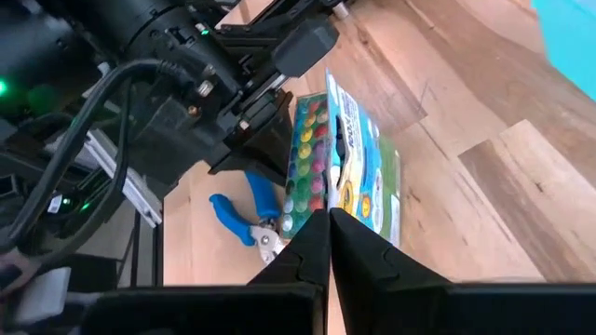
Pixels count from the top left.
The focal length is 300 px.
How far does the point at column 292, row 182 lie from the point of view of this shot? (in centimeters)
around 13.3cm
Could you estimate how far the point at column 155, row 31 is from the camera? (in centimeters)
around 16.8cm
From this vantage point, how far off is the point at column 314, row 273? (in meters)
around 0.061m
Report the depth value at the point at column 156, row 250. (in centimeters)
around 35.5cm
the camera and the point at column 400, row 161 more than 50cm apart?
no
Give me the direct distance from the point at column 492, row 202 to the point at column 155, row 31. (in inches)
around 8.6in
